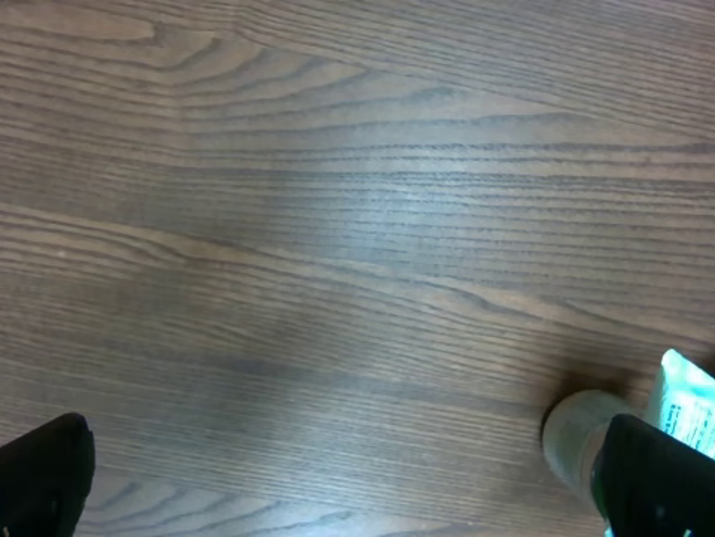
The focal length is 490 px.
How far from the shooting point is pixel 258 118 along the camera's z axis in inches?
11.64

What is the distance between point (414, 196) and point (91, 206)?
0.200 metres

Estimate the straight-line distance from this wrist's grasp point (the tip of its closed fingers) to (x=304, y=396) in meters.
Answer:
0.226

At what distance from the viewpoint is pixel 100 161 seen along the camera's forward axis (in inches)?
11.34

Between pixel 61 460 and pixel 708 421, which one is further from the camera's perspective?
pixel 708 421

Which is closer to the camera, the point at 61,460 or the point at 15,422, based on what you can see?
the point at 61,460

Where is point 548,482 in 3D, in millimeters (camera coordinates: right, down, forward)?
(132, 147, 336)

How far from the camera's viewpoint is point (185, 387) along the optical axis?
30.5cm

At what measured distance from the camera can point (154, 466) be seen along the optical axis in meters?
0.307

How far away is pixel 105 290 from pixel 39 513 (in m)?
0.240

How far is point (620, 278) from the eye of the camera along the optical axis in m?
0.328

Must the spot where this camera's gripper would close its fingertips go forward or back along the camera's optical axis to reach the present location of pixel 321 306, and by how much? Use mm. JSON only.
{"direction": "forward", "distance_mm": 214}

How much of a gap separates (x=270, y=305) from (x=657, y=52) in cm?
29.9

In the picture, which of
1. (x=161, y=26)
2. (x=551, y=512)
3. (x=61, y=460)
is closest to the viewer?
(x=61, y=460)

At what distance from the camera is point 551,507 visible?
0.338 m

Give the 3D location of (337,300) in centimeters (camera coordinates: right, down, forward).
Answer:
(-1.3, 2.0, 31.0)

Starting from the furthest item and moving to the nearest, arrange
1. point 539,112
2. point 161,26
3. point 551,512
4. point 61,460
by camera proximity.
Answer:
point 551,512, point 539,112, point 161,26, point 61,460

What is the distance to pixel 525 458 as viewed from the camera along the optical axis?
1.091ft

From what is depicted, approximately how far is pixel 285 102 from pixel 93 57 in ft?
0.385

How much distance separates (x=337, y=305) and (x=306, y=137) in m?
0.106

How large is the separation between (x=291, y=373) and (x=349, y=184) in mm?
126

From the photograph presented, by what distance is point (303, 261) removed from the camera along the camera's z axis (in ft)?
1.003

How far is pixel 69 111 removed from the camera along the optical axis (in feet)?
0.931

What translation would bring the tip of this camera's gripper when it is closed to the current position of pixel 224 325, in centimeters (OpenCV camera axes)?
(-8.0, 0.2, 20.9)

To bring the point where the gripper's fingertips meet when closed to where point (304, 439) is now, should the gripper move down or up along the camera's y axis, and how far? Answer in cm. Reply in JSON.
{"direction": "down", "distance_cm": 7.8}

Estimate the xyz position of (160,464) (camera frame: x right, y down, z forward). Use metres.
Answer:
(-0.128, 0.127, 0.307)
